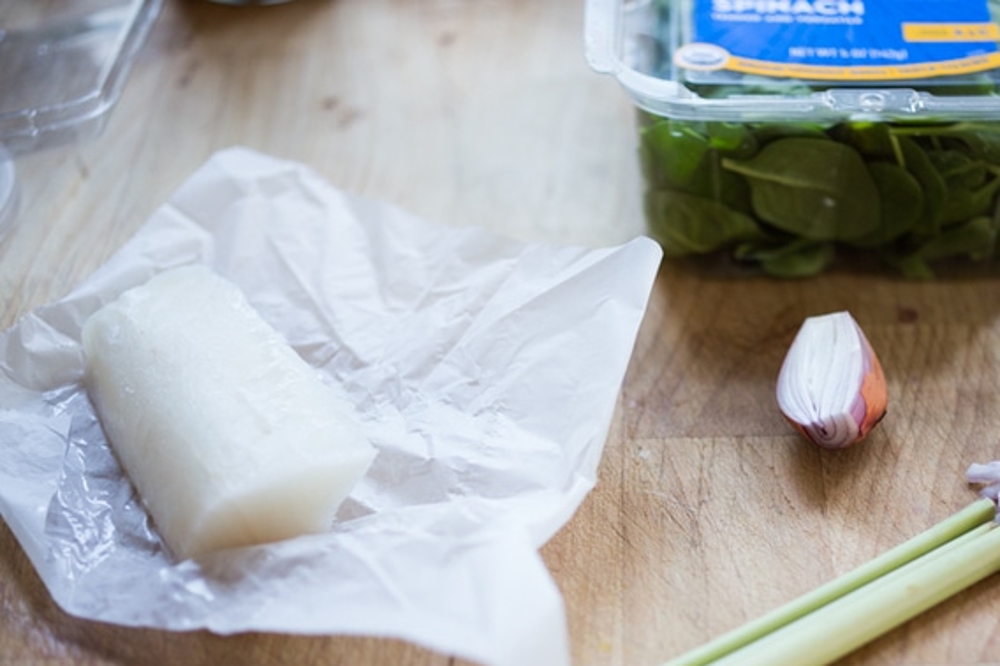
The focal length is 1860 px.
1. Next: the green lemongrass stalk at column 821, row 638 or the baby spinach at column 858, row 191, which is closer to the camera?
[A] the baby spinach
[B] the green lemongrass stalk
[B]
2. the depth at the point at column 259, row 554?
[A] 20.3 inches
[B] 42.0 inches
[A]
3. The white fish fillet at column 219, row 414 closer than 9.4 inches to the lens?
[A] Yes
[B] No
[B]
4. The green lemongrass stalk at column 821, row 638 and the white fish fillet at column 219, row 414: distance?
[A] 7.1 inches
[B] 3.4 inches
[A]
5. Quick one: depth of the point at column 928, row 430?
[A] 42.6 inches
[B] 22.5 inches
[B]
